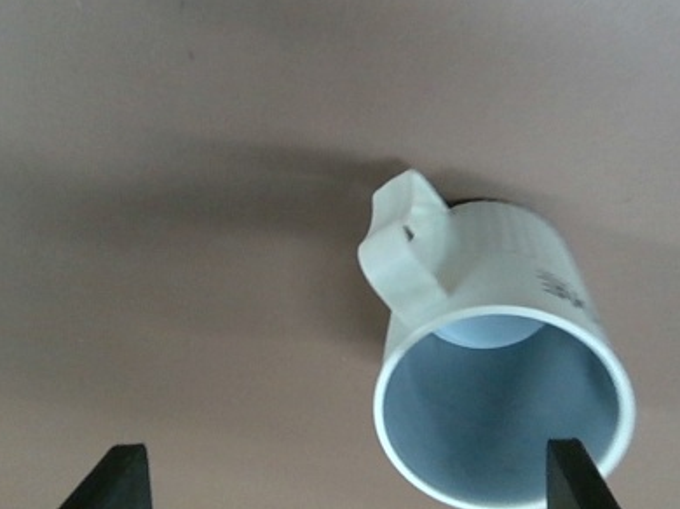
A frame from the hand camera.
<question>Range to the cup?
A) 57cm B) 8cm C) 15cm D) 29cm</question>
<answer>D</answer>
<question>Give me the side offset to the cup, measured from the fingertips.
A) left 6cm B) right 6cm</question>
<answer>B</answer>
